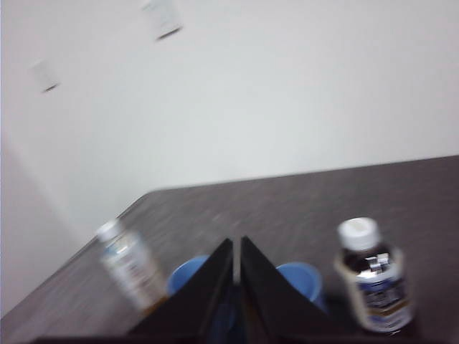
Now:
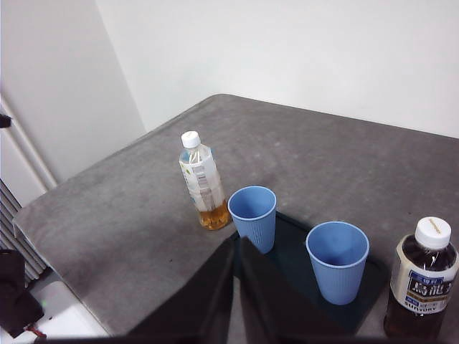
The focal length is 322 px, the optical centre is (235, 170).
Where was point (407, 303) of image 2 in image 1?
[373, 325]
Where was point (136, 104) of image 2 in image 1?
[70, 229]
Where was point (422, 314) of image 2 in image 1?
[394, 332]
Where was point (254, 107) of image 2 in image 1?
[187, 192]
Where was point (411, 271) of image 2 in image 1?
[357, 284]
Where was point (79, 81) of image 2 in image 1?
[0, 220]
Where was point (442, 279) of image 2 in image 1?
[389, 280]
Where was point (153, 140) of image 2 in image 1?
[86, 255]
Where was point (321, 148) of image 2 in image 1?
[258, 209]
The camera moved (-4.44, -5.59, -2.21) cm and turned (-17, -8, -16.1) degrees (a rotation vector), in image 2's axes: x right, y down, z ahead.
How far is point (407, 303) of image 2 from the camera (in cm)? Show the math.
Same point in image 1: (373, 325)
Lens distortion: small
Without the rotation = (373, 325) rotated by (17, 8, 16.1) degrees = (376, 261)
Disparity in y = 261 − 303 = -42 px
Pixels from centre = 261 − 170 = 91 px
Depth = (focal length × move down − pixels from centre × move ahead) ÷ disparity = (322 × (-5.59) − 91 × (-2.21)) ÷ (-42) = (-1799.98 − (-201.11)) ÷ (-42) = -1598.87 ÷ (-42) = 38.1 cm
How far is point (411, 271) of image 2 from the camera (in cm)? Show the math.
Same point in image 1: (357, 284)
Lens distortion: small
Without the rotation = (357, 284) rotated by (17, 8, 16.1) degrees = (376, 223)
Disparity in y = 223 − 271 = -48 px
Pixels from centre = 223 − 170 = 53 px
Depth = (focal length × move down − pixels from centre × move ahead) ÷ disparity = (322 × (-5.59) − 53 × (-2.21)) ÷ (-48) = (-1799.98 − (-117.13)) ÷ (-48) = -1682.85 ÷ (-48) = 35.1 cm
